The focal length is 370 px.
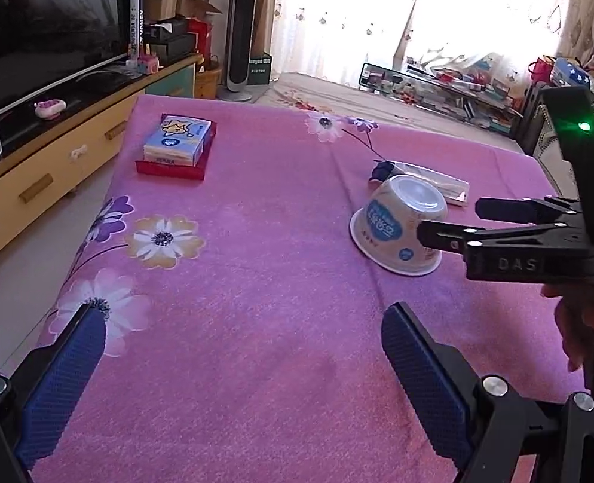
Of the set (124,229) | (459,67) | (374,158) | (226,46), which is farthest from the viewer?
(459,67)

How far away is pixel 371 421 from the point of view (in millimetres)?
204

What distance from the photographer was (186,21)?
69.24 inches

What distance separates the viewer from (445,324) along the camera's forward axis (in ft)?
0.886

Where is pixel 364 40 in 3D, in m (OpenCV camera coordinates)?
(0.568, -1.500, 2.482)

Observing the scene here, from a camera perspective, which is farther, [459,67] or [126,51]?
[459,67]

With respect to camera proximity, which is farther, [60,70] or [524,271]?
[60,70]

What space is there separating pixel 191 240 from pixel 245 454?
0.173 meters

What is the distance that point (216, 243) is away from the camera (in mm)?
290

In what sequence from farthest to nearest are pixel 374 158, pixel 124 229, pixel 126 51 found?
pixel 126 51, pixel 374 158, pixel 124 229

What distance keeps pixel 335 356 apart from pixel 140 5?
1880 millimetres

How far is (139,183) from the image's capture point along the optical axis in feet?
1.070

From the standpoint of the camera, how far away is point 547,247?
0.163 meters

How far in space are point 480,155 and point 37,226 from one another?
4.533 feet

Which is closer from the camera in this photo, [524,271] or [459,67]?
[524,271]

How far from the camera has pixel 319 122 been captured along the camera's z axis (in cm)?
44.7

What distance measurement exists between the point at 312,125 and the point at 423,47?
2614 millimetres

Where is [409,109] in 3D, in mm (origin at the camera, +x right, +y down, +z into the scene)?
(757, -837, 2226)

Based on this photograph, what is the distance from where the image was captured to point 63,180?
1.141 meters

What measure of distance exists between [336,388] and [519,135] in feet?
8.908

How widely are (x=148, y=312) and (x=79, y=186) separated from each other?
53.18 inches

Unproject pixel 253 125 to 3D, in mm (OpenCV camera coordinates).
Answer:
(-52, -141, 432)

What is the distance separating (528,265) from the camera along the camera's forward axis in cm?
17.1
